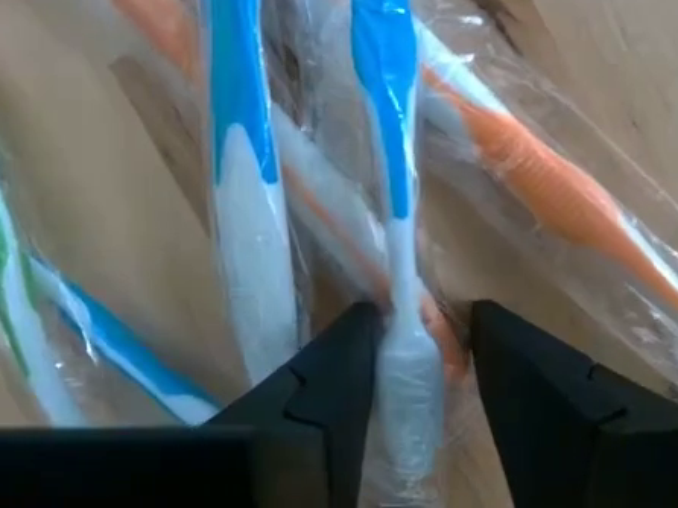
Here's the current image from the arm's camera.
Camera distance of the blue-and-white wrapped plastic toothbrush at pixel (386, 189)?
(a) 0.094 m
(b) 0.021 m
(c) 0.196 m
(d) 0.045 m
a
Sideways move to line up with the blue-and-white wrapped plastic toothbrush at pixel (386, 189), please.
0.010 m left
